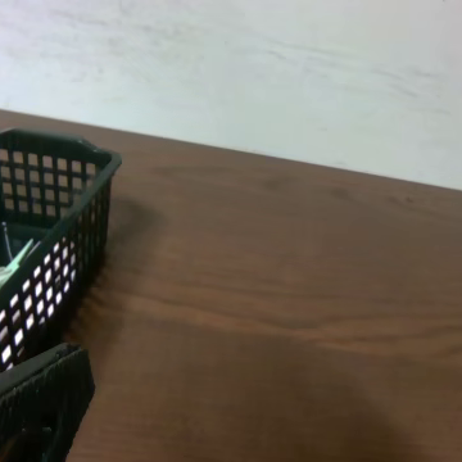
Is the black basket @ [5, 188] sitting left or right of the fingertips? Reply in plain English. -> Horizontally, the black basket is offset from the gripper to the left.
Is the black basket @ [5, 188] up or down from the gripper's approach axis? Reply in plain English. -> For pointing at the black basket @ [5, 188], the required vertical shift in gripper coordinates is down.
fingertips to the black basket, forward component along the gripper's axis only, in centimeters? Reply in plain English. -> The axial distance from the jaws to the black basket is 27.7 cm.
